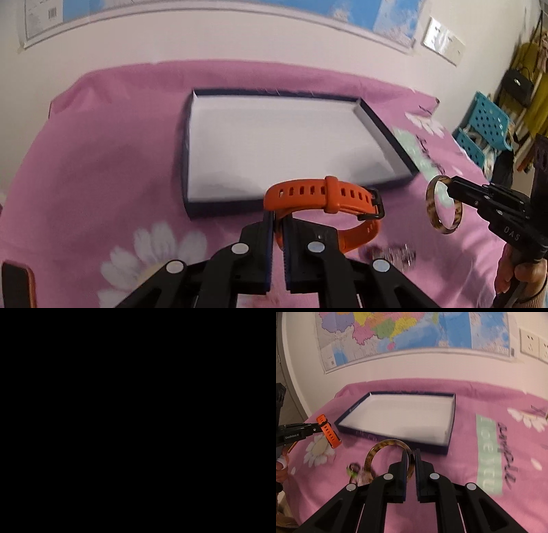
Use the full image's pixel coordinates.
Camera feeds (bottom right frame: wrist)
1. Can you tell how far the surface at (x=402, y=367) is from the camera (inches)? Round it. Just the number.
16
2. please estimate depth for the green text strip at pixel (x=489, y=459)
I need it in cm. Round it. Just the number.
17
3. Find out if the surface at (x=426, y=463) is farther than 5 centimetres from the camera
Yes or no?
Yes
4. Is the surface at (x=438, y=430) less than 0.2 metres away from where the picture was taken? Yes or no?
No
